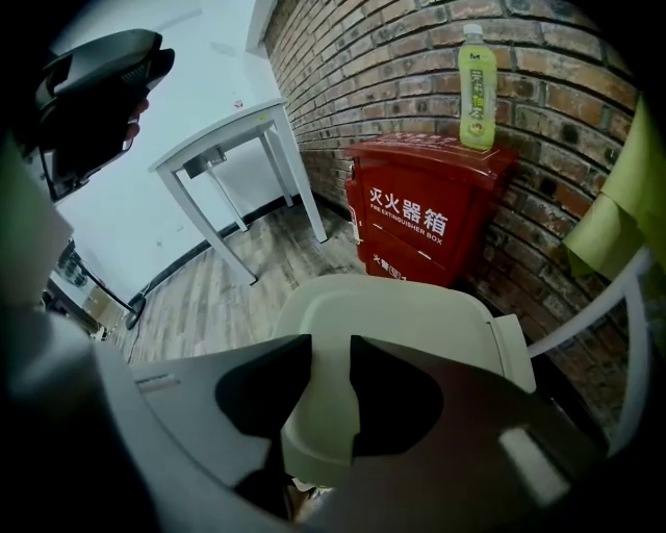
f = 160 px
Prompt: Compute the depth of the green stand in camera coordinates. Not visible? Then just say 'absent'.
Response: absent

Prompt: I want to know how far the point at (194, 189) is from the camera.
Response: Depth: 99.4 centimeters.

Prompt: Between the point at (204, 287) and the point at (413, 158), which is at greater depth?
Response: The point at (204, 287) is further.

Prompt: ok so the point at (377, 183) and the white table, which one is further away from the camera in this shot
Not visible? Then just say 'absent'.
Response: I think the white table.

